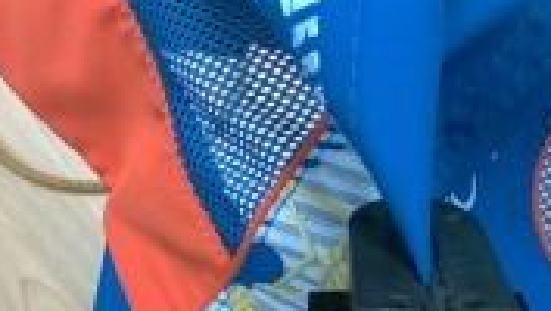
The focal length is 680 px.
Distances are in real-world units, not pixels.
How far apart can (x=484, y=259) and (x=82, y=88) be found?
9.5 centimetres

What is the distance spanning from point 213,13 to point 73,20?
0.031 m

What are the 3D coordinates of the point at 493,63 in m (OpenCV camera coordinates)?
(0.039, -0.016, 0.119)

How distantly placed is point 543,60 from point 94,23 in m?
0.088

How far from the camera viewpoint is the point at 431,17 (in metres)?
0.100

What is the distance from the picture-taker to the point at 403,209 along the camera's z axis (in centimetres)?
9.3

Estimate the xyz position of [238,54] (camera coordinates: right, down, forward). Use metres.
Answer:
(-0.007, -0.019, 0.134)

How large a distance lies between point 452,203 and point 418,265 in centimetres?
3.4

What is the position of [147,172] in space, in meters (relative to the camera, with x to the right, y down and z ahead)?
(-0.026, 0.004, 0.143)

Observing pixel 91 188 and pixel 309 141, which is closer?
pixel 309 141

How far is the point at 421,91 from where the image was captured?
9.6cm

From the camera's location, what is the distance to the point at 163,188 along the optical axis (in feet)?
0.462

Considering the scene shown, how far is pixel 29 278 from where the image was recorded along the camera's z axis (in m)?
0.350

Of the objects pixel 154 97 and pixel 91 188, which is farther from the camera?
pixel 91 188

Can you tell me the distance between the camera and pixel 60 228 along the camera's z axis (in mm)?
362

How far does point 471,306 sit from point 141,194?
0.082 meters

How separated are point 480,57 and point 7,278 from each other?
0.984 ft

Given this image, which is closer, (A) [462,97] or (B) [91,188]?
(A) [462,97]

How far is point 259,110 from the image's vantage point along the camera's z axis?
5.24 inches

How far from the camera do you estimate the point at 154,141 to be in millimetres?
144

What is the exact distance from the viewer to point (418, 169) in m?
0.094
